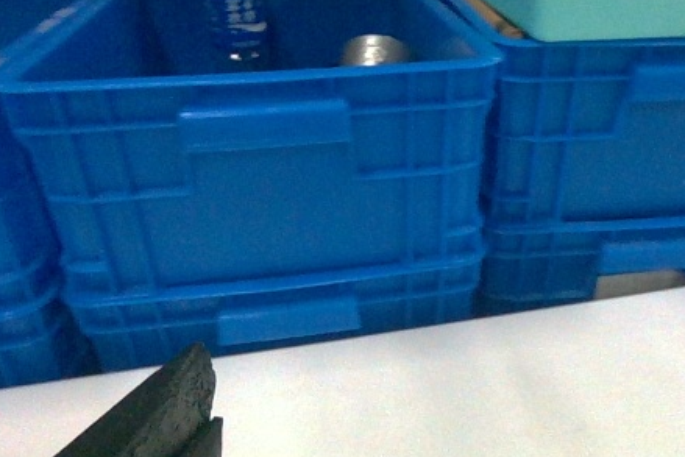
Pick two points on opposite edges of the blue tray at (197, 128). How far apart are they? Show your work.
True size ≈ 29.5 cm
Edge pixels: (27, 146), (491, 97)
Apparent size = √((491 - 27)² + (146 - 97)²) = 467 px
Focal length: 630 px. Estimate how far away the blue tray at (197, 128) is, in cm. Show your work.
Distance from the camera = focal length × true size / apparent size = 630 × 29.5 / 467 = 39.8 cm
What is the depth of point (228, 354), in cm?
48.6
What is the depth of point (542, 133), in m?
0.496
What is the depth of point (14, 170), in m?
0.406
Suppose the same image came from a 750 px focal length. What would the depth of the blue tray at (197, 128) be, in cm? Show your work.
Distance from the camera = focal length × true size / apparent size = 750 × 29.5 / 467 = 47.4 cm
